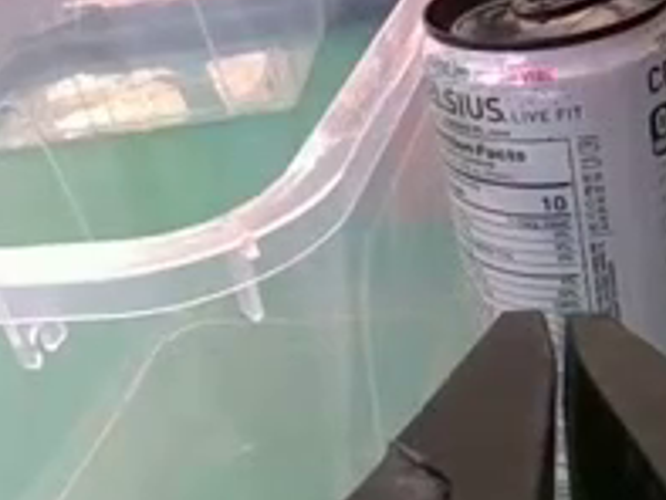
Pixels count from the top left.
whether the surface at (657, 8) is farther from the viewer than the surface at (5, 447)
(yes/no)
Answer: No
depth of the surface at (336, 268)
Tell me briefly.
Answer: The distance from the camera to the surface at (336, 268) is 0.225 m.
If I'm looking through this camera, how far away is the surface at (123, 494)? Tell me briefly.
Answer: The camera is separated from the surface at (123, 494) by 0.264 m.
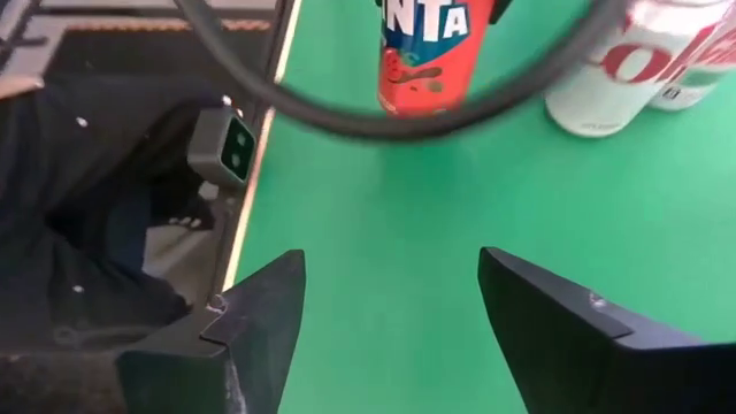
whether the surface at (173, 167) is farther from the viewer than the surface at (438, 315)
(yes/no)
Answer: Yes
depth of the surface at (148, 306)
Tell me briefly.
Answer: The distance from the camera to the surface at (148, 306) is 0.590 m.
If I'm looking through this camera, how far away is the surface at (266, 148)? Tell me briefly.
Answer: The camera is separated from the surface at (266, 148) by 0.321 m.
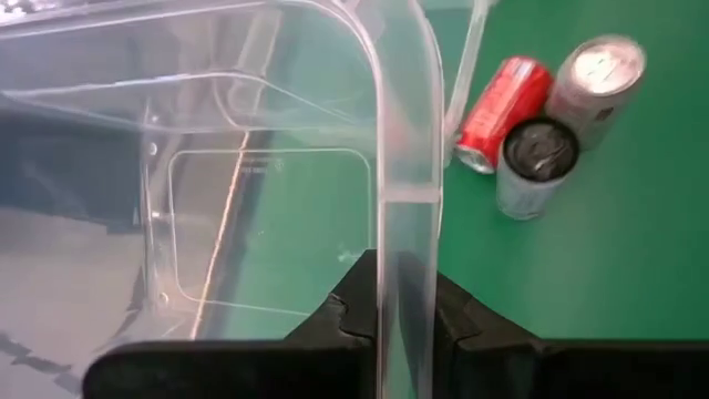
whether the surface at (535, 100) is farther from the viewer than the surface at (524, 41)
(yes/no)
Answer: No
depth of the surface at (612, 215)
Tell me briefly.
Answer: The distance from the camera to the surface at (612, 215) is 0.382 m.
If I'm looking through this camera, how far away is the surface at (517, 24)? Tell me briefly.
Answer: The camera is separated from the surface at (517, 24) by 0.465 m.
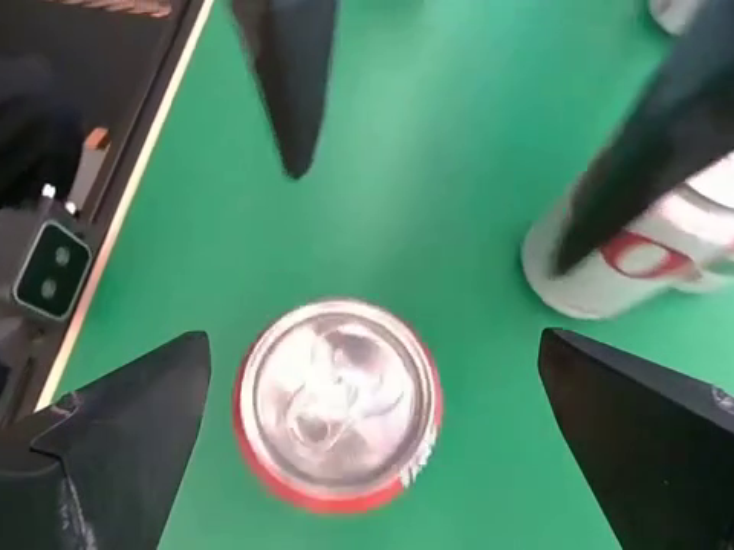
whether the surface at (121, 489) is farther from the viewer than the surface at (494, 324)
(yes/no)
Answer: No
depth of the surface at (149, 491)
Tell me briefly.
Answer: The distance from the camera to the surface at (149, 491) is 0.077 m.
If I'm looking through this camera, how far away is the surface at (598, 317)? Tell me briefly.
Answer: The camera is separated from the surface at (598, 317) by 0.268 m.
